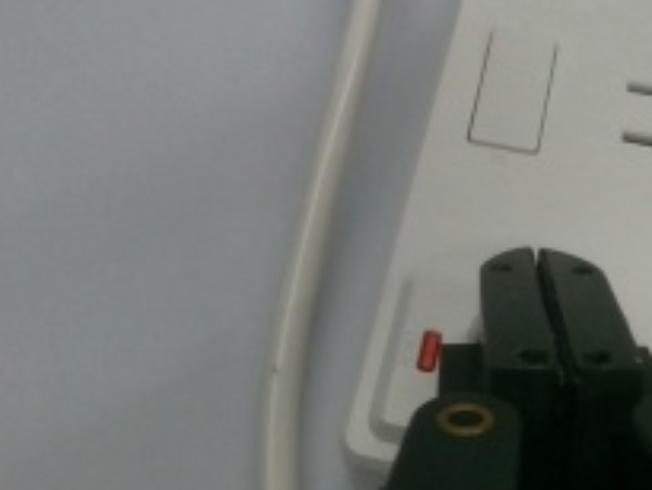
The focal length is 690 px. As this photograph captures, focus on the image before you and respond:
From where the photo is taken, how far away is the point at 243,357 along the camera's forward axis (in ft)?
0.457

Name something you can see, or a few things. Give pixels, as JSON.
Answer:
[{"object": "red-marked switch", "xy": [427, 354]}]

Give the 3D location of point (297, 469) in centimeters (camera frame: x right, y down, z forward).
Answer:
(-0.5, 4.0, 12.3)

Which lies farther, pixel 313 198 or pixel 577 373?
pixel 313 198

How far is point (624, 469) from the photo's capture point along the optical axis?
0.068 meters

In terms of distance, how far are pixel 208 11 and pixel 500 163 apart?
0.096 metres

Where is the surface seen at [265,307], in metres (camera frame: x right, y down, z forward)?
(-0.011, 0.013, 0.144)

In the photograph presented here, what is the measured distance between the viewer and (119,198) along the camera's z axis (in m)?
0.160

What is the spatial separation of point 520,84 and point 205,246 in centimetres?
7.3

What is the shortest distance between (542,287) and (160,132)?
0.350 feet

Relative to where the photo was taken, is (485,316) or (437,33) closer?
(485,316)

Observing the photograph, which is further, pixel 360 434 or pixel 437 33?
pixel 437 33

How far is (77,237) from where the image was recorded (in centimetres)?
15.7

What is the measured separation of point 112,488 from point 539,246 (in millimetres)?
87

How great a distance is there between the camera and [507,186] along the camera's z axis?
123 millimetres

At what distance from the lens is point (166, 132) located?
6.60 inches

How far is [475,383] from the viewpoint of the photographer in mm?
81

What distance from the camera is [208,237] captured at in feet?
0.503
